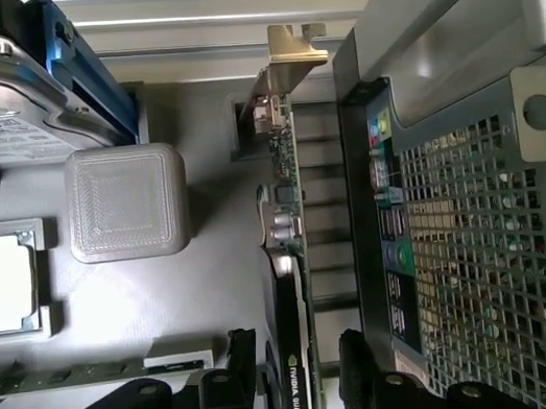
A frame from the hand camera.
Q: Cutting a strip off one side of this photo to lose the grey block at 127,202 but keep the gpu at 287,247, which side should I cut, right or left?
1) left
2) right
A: 1
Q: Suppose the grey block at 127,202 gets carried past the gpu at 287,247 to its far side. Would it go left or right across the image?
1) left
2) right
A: 2
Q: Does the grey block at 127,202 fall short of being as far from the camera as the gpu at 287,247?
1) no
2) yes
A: 2
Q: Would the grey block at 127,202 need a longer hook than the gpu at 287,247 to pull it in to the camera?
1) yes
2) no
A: 2
